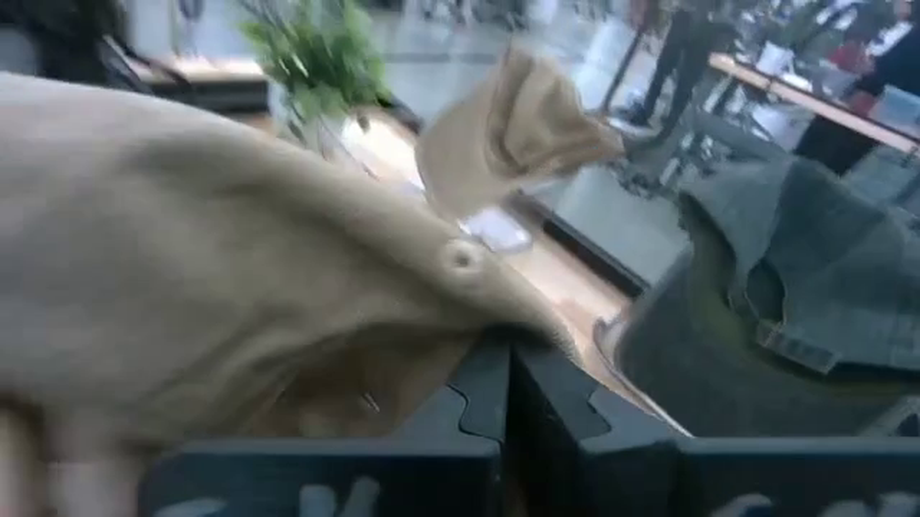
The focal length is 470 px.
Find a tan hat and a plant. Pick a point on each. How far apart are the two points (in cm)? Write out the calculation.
Tan hat: at (515, 135), depth ≈ 51.2 cm
Plant: at (321, 59), depth ≈ 49.7 cm
Gap across the image ≈ 22.3 cm
Depth gap = 51.2 − 49.7 = 1.5 cm
Straight-line distance = √(gap across the image² + depth gap²) = √(22.3² + 1.5²) = 22.4 cm
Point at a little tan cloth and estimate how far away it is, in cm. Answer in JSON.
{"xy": [240, 296], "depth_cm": 10.5}
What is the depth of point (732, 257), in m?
0.34
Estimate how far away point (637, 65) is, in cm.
328.3
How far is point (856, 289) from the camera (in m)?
0.31
